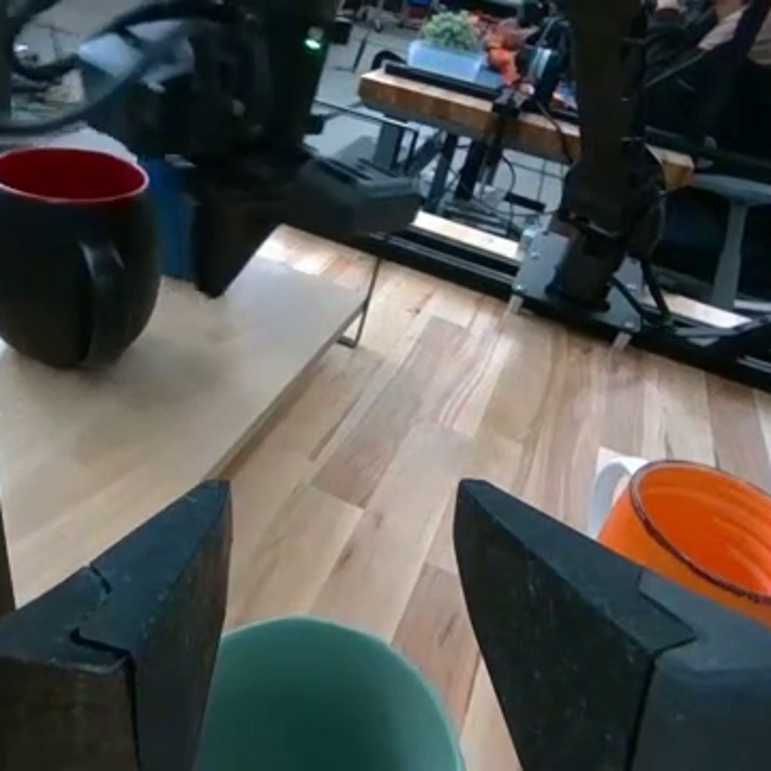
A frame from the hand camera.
Along the image's horizontal, which way should someone push the orange mug located at (692, 521) to move it toward the dark mug located at (63, 228), right or left?

Left.

From the camera's view, which way would the dark mug located at (63, 228) have to be slid to move it toward the gripper, left or right?

Right.

Cutting a strip off one side of this photo to lose the orange mug located at (692, 521) but keep the teal green ceramic mug located at (324, 705), which side should I cut, left or right?

Right.

Suppose the image is mirrored top-to-bottom; is the dark mug located at (63, 228) then positioned lower in it than the orange mug located at (692, 521)?

Yes.

